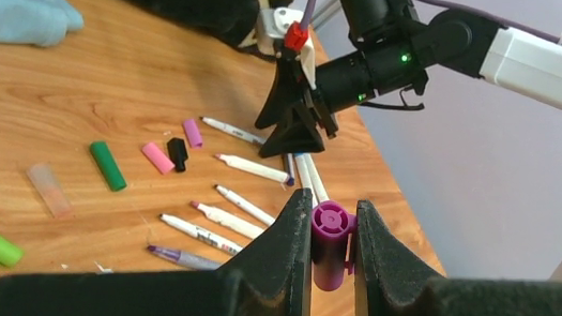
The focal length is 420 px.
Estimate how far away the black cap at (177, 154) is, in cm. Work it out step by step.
Actual size ≈ 3.4 cm
Opposite edges: (173, 138), (183, 171)
Size in pixels = √((183 − 173)² + (171 − 138)²) = 34 px
Depth = focal length × actual size / size in pixels = 420 × 3.4 / 34 = 42.0 cm
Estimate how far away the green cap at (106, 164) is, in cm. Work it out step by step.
Actual size ≈ 4.3 cm
Opposite edges: (95, 142), (119, 190)
Size in pixels = √((119 − 95)² + (190 − 142)²) = 54 px
Depth = focal length × actual size / size in pixels = 420 × 4.3 / 54 = 33.4 cm
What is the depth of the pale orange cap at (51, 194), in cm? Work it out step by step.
Actual size ≈ 4.0 cm
Opposite edges: (35, 165), (64, 216)
Size in pixels = √((64 − 35)² + (216 − 165)²) = 59 px
Depth = focal length × actual size / size in pixels = 420 × 4.0 / 59 = 28.5 cm
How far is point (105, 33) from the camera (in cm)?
41.7
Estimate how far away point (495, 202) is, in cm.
81.6
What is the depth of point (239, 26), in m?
0.564
